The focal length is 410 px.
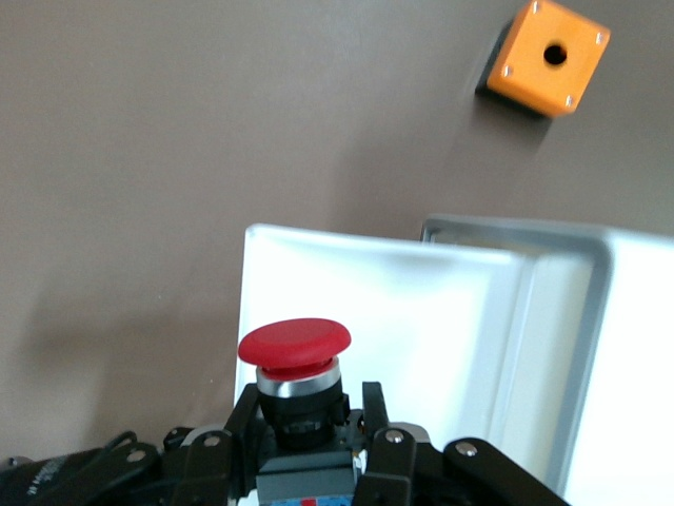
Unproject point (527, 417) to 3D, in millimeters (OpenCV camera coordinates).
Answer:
(110, 95, 236)

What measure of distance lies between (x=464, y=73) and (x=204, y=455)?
1.399 ft

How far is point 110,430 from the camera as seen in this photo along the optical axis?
0.462 m

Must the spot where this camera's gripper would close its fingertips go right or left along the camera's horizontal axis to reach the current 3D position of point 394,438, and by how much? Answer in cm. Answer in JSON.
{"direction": "right", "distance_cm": 2.6}

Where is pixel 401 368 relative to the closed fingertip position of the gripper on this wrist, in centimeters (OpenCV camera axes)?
(5.3, 1.8, 11.4)

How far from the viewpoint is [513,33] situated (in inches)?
14.48

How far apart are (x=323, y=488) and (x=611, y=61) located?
496 mm

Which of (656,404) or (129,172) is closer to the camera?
(656,404)

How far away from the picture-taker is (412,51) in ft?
1.356

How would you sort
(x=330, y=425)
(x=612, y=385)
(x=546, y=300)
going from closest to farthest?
1. (x=330, y=425)
2. (x=612, y=385)
3. (x=546, y=300)

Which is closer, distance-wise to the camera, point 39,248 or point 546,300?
point 546,300

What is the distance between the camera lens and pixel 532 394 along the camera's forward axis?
0.234 m

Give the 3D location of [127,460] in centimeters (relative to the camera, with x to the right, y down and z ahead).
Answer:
(-5.5, 5.3, 10.5)

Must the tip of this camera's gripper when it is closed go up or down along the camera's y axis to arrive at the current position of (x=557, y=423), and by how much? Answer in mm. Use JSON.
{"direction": "down", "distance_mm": 29}

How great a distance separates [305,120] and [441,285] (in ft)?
0.811

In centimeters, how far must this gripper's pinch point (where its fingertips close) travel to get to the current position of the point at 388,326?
11.5

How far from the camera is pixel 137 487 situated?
0.102 meters

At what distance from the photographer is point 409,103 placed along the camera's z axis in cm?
42.2

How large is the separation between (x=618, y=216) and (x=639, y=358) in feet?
1.058

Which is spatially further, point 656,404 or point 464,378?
point 464,378

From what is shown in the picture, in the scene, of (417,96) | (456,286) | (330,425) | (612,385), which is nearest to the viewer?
(330,425)

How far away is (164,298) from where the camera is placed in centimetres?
44.3

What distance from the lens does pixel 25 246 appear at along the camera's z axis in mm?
428

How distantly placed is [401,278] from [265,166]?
0.231 meters

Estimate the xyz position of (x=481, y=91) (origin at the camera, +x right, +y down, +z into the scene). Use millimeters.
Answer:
(147, -169, 419)

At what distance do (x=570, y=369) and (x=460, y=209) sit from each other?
260mm

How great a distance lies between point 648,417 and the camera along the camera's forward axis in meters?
0.198
